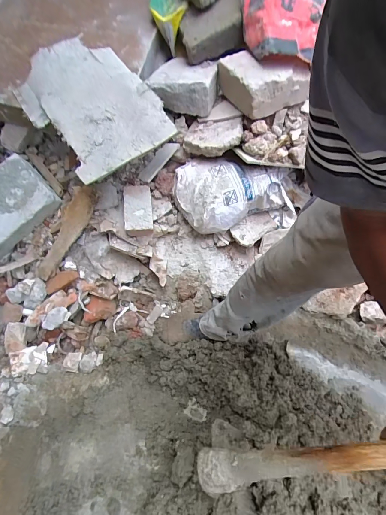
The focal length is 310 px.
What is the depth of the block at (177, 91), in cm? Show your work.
Edges: (145, 81), (217, 81)
Physical span: about 22.8 cm
Span in pixels = 217 - 145 = 72 px
Distance from the camera = focal length * physical span / span in pixels = 310 * 22.8 / 72 = 98.2 cm
